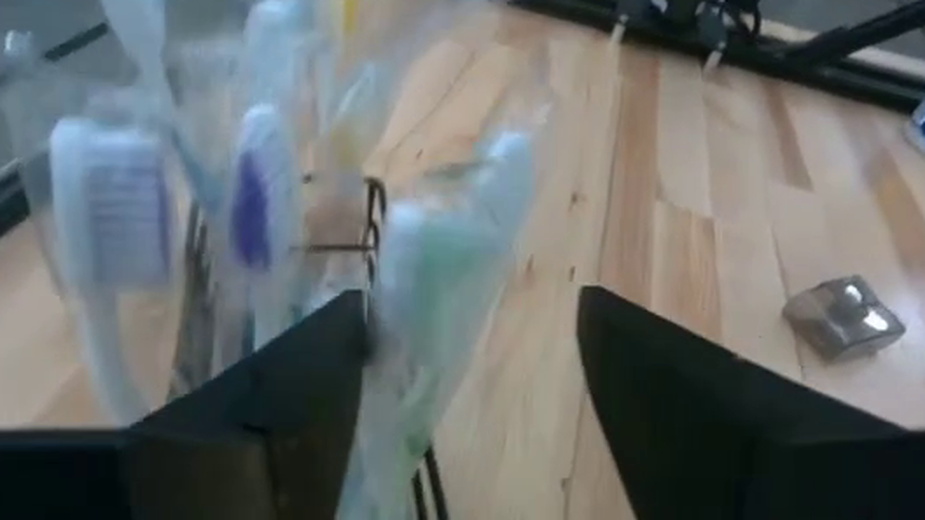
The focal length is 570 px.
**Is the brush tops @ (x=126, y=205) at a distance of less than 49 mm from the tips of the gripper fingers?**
no

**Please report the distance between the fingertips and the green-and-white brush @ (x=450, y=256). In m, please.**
0.02 m

